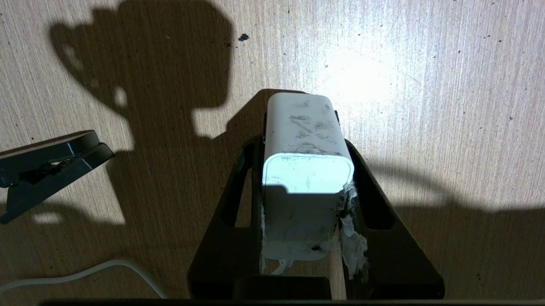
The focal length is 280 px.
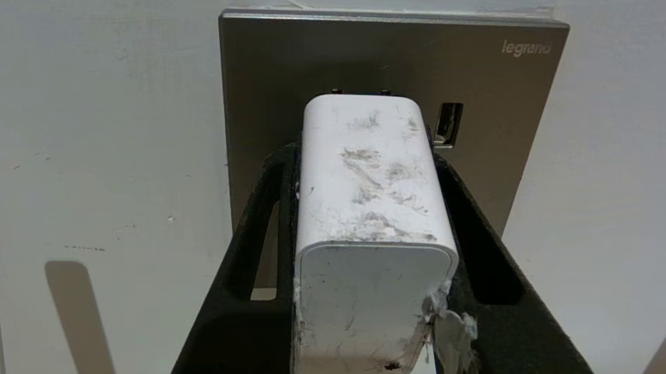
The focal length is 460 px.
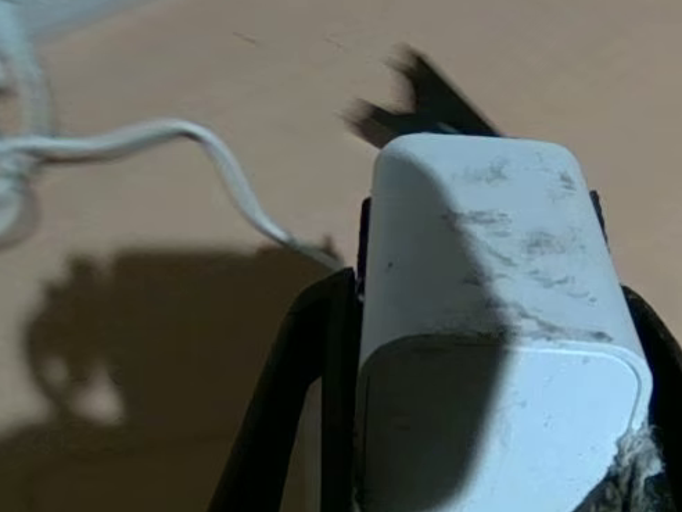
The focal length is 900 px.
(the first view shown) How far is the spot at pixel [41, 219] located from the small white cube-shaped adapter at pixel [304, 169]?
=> I'd say 0.169 meters.
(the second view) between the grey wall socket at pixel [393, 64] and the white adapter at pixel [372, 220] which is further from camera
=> I think the grey wall socket.
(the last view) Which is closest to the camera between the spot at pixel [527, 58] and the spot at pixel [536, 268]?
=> the spot at pixel [536, 268]
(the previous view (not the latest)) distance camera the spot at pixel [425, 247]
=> Its depth is about 0.085 meters.
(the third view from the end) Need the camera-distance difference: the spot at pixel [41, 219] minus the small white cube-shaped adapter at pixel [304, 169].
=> About 0.071 meters further away.
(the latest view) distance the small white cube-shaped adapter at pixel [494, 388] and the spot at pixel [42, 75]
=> About 0.295 meters apart.
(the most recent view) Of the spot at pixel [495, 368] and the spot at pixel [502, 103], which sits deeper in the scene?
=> The spot at pixel [502, 103], I'd say.
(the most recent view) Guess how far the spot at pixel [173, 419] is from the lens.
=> About 0.296 meters from the camera.
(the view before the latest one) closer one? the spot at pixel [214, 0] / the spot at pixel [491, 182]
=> The spot at pixel [214, 0] is closest.
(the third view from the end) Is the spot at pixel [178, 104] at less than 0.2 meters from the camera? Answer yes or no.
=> yes
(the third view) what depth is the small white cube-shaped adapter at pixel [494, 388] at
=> 0.090 meters.
